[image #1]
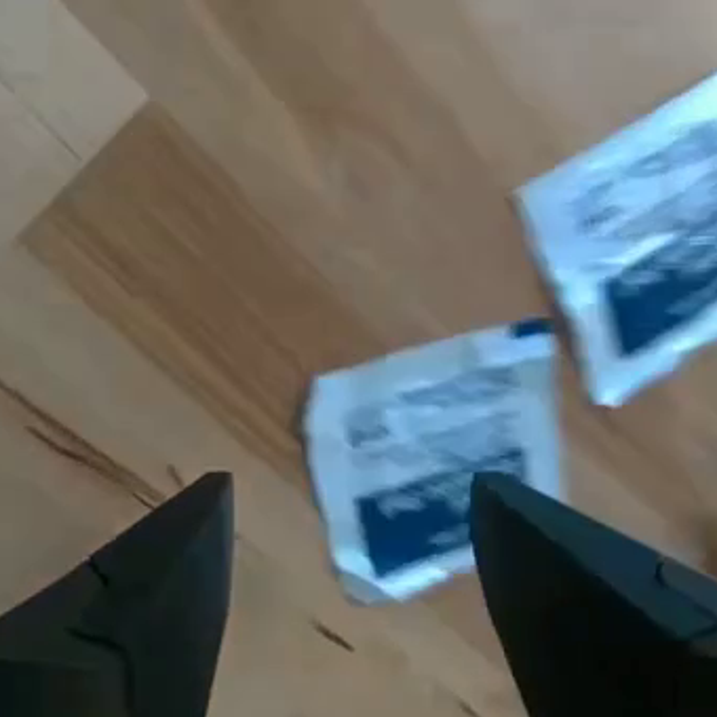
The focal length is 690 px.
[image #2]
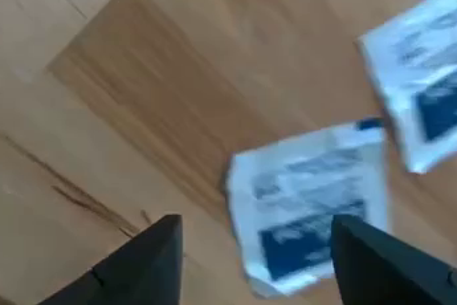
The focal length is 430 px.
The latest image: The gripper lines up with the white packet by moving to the right.
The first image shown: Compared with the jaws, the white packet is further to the right in the image.
